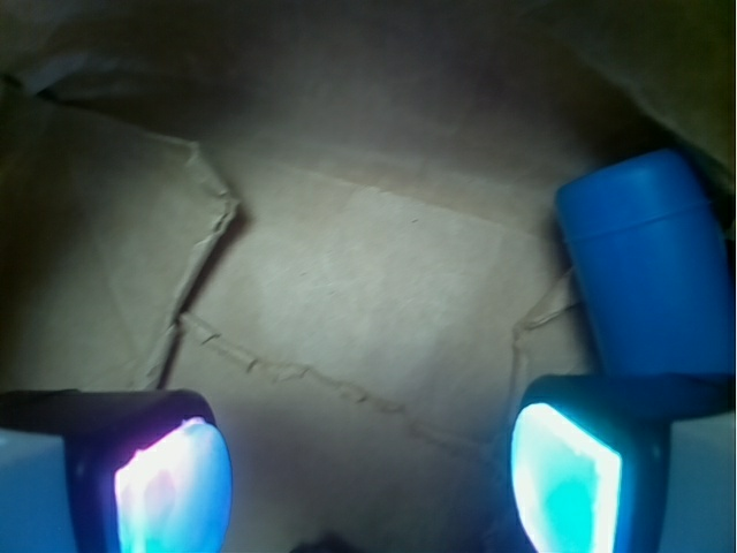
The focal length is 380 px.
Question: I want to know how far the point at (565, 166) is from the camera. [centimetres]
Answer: 11.0

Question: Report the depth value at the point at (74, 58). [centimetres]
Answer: 11.5

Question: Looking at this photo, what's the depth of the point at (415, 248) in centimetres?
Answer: 11.8

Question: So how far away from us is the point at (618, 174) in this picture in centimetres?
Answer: 8.1

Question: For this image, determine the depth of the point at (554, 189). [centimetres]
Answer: 11.3

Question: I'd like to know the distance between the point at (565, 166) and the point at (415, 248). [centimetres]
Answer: 5.1

